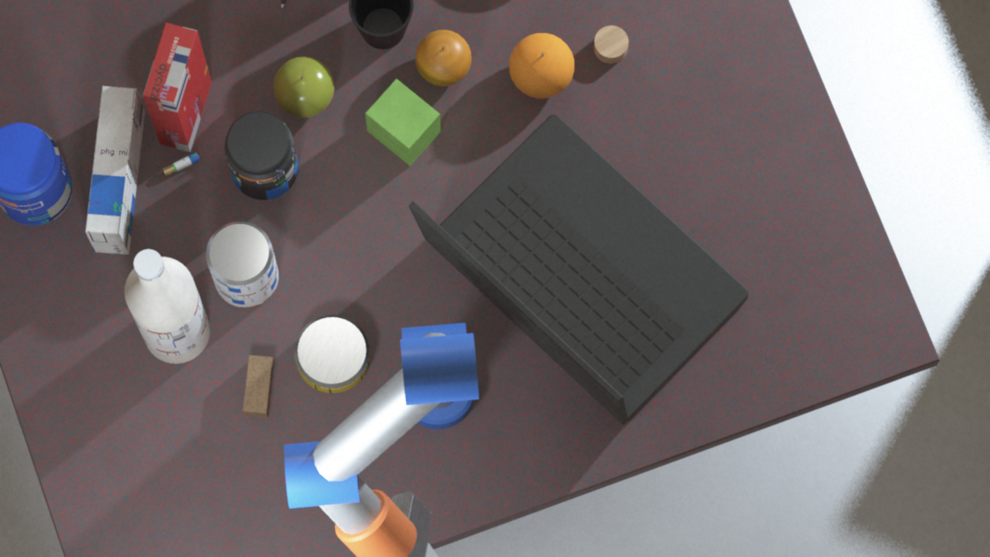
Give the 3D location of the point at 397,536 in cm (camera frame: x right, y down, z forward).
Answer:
(-9.7, 25.5, 290.4)

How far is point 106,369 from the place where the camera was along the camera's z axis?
3.335m

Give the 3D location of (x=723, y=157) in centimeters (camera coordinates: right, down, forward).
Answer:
(26.6, -14.1, 340.3)

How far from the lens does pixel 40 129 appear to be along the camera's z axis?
3408 mm

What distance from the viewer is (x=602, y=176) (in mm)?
3384

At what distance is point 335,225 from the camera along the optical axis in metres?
3.380

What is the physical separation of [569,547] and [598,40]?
936mm

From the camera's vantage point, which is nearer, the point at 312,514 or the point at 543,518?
the point at 312,514

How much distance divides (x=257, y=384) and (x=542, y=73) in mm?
482

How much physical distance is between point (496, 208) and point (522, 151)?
74 mm

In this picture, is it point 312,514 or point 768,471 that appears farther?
point 768,471

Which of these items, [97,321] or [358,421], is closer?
[358,421]

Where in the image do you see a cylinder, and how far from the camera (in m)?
[611,44], 3.416 m

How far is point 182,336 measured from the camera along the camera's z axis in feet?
10.598

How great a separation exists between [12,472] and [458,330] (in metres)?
1.199

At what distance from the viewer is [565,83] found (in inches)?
133.05

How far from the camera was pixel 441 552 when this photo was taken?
13.403 ft

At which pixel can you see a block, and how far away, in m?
[403,122], 3.340 m

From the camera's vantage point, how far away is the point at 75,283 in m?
3.361
